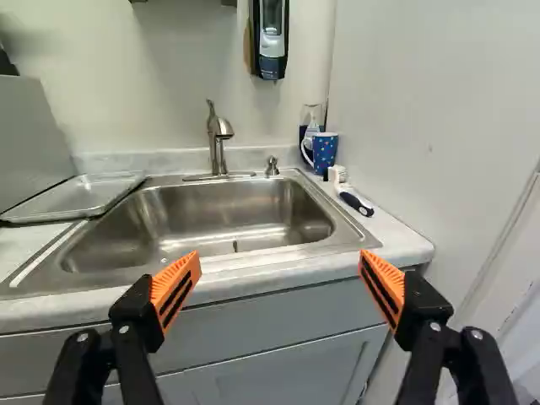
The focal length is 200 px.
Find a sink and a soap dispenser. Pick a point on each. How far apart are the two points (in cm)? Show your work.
Sink: pixel (239, 210), depth: about 74.3 cm
Soap dispenser: pixel (272, 39), depth: about 59.9 cm
Gap across the image: about 53.0 cm
Depth gap = 74.3 - 59.9 = 14.4 cm
Distance = sqrt(gap across the image^2 + depth gap^2) = sqrt(53.0^2 + 14.4^2) = 54.9 cm
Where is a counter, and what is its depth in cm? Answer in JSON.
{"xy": [396, 240], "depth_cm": 38.7}
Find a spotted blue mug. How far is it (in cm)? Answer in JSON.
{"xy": [323, 151], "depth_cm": 69.6}
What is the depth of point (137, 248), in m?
0.590
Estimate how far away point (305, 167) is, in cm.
83.7
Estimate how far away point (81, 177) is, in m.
0.678
